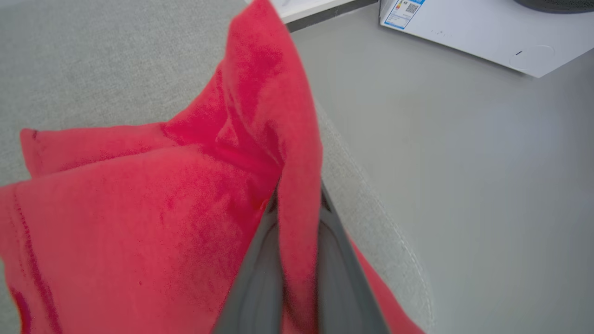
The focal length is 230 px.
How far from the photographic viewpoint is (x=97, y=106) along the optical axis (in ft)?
0.578

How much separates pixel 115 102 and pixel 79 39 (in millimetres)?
84

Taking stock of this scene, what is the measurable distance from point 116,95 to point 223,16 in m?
0.139

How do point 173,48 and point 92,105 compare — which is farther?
point 173,48

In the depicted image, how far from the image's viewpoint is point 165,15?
0.227 meters

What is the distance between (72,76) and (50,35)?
0.203 feet

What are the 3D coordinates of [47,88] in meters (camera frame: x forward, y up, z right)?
(0.175, 0.062, -0.204)

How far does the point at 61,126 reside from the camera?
0.166 m

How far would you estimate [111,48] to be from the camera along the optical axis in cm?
19.8

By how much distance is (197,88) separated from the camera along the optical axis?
0.654 ft

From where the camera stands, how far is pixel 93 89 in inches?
7.11

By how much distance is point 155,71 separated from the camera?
198 millimetres

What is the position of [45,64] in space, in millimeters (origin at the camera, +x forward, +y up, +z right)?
(182, 86, -216)

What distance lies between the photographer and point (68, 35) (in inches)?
7.76

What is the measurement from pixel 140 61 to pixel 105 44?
1.52 inches

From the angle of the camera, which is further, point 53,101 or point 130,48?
point 130,48

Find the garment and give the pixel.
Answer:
[139, 208]
